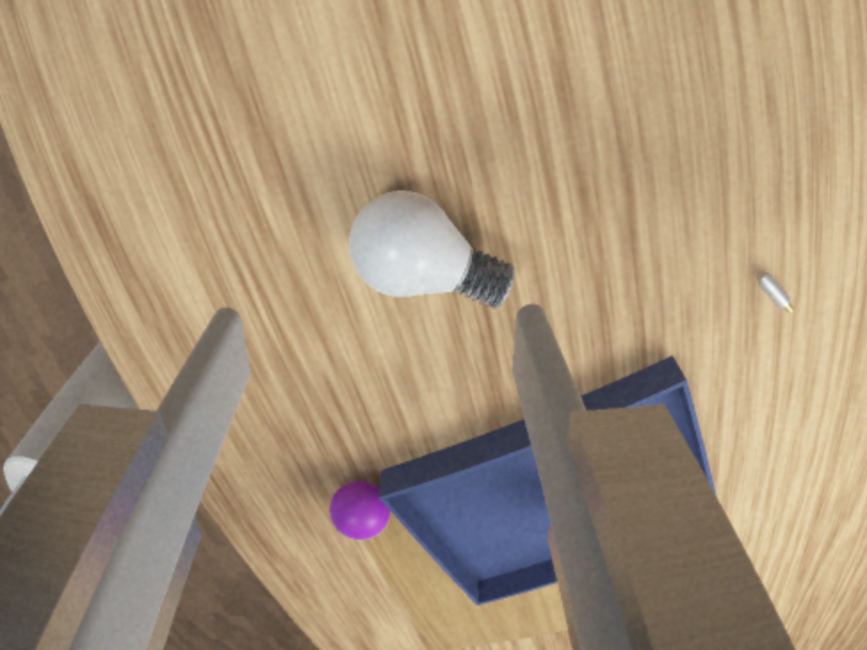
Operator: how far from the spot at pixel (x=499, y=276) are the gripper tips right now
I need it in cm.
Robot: 14.6 cm away.
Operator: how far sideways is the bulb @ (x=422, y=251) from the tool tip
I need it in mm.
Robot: It's 14 mm to the right.
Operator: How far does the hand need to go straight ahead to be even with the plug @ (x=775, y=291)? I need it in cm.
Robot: The plug @ (x=775, y=291): 14.7 cm.
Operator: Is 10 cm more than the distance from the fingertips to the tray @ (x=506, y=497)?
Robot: nope
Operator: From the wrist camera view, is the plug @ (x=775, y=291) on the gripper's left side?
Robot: nope
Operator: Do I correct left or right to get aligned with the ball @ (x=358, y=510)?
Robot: Confirmed: left.
